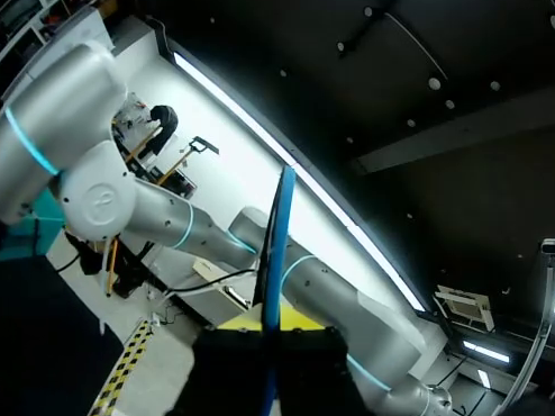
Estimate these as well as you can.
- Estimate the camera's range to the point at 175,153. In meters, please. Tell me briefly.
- Depth: 2.90 meters.
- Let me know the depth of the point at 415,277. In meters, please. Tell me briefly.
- Close to 3.50 meters.
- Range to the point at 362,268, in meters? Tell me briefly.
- 3.57 meters from the camera.
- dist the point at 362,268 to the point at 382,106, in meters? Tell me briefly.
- ~2.47 meters
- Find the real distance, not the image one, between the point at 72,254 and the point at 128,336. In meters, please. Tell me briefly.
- Roughly 1.00 meters in a straight line.
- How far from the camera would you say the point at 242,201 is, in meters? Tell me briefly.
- Estimated at 3.10 meters.
